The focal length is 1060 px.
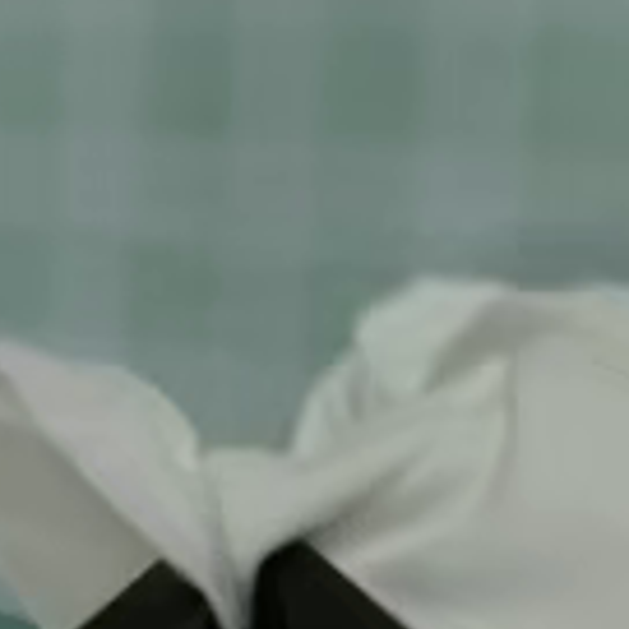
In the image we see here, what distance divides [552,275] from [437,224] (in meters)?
0.043

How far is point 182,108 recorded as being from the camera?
398 mm

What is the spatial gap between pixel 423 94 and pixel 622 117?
6.5 centimetres

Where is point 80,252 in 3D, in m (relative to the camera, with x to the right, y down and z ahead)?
(-0.093, -0.025, 0.417)

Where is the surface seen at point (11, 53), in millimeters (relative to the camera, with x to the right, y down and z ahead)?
(-122, -105, 422)

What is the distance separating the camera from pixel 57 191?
41.9cm

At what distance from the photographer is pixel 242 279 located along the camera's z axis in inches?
15.55

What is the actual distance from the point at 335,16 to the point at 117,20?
86mm

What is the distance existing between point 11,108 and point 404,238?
17.2 centimetres

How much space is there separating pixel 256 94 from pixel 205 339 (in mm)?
93

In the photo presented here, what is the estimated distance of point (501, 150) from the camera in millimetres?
363

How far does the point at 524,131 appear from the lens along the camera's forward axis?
360 mm

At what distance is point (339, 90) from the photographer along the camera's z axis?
379 millimetres

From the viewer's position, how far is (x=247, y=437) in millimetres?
392

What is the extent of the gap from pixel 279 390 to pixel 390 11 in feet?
0.457

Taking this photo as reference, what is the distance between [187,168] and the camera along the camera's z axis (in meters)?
0.400

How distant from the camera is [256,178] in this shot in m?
0.392

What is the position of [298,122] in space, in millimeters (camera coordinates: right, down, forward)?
(-6, -69, 385)
